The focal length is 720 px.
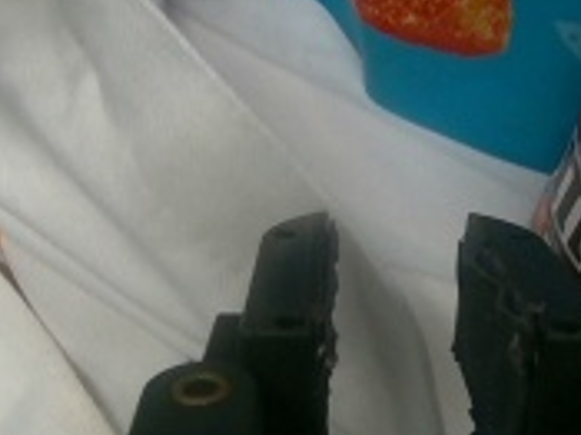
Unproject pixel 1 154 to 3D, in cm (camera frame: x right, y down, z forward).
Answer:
(-6.4, -1.4, 16.5)

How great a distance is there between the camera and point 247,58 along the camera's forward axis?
23.1 centimetres

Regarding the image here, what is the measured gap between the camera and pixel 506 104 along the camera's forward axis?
0.192 m

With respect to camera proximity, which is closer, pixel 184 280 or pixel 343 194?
pixel 184 280

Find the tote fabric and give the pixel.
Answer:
[121, 131]

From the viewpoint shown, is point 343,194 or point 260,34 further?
point 260,34

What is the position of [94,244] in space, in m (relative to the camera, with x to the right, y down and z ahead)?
(-0.043, 0.006, 0.162)

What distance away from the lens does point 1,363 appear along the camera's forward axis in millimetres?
164

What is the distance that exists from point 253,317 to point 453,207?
0.133 metres

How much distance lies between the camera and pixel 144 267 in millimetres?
158

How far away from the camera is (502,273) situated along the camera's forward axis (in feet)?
0.281

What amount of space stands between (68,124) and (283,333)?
96mm

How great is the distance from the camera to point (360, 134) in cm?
21.5

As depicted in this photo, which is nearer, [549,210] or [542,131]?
[549,210]

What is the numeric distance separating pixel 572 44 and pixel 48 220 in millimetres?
127

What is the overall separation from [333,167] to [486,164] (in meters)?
0.045

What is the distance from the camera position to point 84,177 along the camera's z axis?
15.5 cm

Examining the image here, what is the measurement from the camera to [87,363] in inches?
6.34
